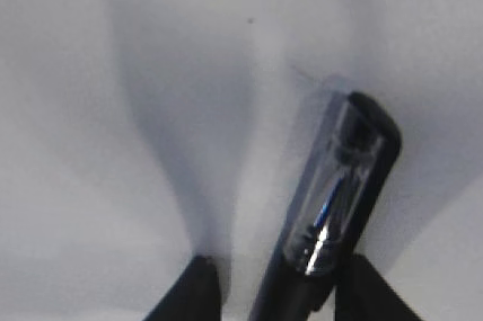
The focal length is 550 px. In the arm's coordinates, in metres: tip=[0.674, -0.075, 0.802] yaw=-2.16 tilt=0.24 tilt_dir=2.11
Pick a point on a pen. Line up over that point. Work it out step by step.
Pen: pixel (316, 246)
Going straight down, the gripper lands at: (274, 273)
Offset right in the image ≈ 0.009 m
Offset up in the image ≈ 0.013 m
Image right, in the arm's axes = (cos(yaw), sin(yaw)) = (cos(-2.16), sin(-2.16)) = (-0.556, -0.831)
Image up, in the arm's axes = (-sin(yaw), cos(yaw)) = (0.831, -0.556)
Move = offset right × image right + offset up × image up = 0.009 × (-0.556, -0.831) + 0.013 × (0.831, -0.556) = (0.006, -0.015) m
Goal = tip + move = (0.674, -0.075) + (0.006, -0.015) = (0.680, -0.090) m
Distance to move = √(0.006² + (-0.015)²) = 0.016 m
Lined up to begin with (within 0.02 m)? 0.016 < 0.02, so yes
